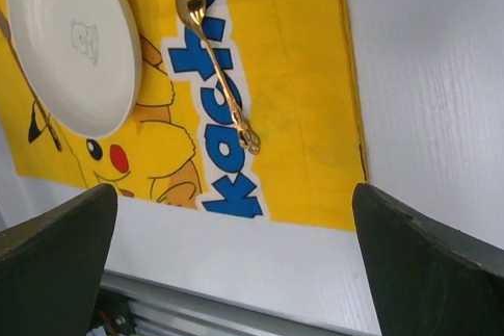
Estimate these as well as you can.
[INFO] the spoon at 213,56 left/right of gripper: left
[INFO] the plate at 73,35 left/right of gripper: left
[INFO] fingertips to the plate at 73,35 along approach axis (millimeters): 268
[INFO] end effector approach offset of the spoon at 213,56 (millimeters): 174
